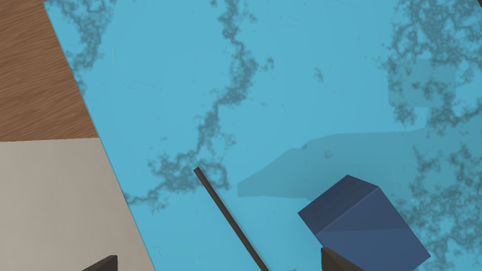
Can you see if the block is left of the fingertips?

no

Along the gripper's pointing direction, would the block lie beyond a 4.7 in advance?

no

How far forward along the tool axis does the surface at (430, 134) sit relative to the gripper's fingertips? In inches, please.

3.9 in

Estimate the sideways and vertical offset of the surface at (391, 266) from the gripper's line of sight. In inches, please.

4.2 in to the right, 1.1 in down

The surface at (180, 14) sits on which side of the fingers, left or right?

left

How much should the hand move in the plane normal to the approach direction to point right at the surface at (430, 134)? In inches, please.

6.5 in to the right, 2.2 in up

